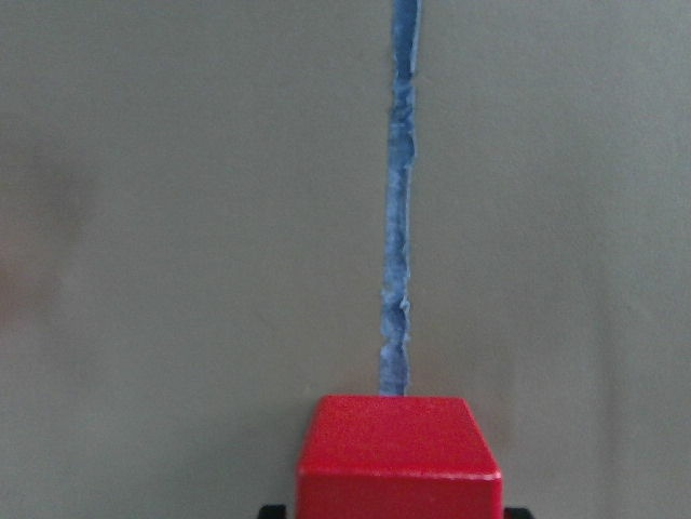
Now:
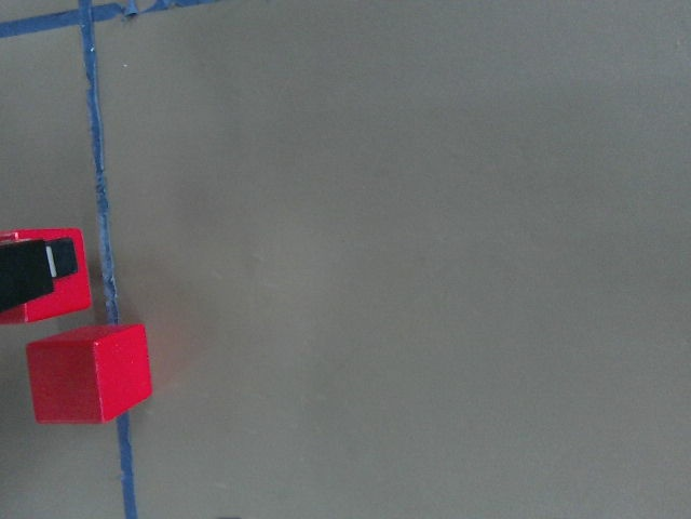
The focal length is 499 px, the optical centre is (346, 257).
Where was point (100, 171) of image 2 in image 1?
[401, 78]
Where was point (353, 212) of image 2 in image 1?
out of view
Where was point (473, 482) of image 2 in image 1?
out of view
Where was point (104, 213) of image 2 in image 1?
[397, 167]
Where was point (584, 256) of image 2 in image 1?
out of view
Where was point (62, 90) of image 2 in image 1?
out of view
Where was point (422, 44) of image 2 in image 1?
out of view
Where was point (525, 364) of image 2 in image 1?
out of view
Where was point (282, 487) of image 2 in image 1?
out of view
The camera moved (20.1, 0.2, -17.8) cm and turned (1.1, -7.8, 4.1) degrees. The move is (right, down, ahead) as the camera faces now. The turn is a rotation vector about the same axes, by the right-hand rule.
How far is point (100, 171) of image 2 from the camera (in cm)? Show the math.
Match in image 1: (401, 78)
Lens distortion: small
With the camera's turn undone = (401, 78) rotated by (-1.1, 7.8, -4.1) degrees = (458, 79)
Parallax in x = 458 - 100 = 358 px
Pixels from centre = 458 - 346 = 112 px
Depth = (focal length * move right - pixels from centre * move ahead) / parallax = (499 * 20.1 - 112 * (-17.8)) / 358 = (10029.9 - (-1993.6)) / 358 = 12023.5 / 358 = 33.6 cm
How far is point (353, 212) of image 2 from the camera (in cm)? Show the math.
Match in image 1: out of view, so can't triangulate
Estimated depth: about 30.4 cm
